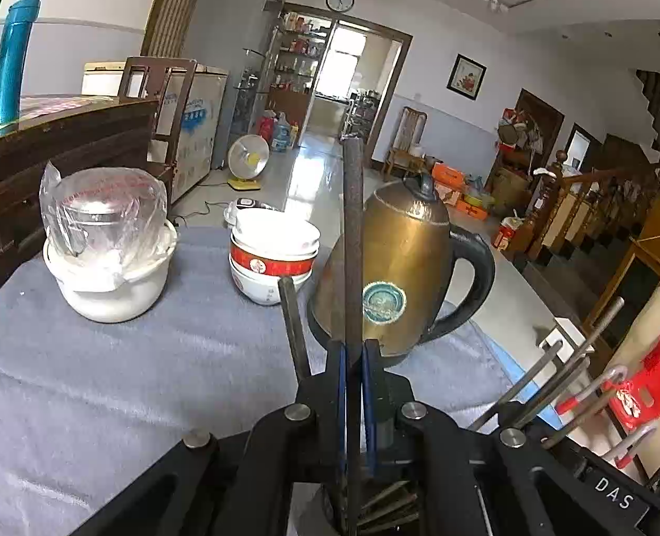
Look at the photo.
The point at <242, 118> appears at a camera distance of 2.8 meters.
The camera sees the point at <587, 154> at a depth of 3.9 meters.
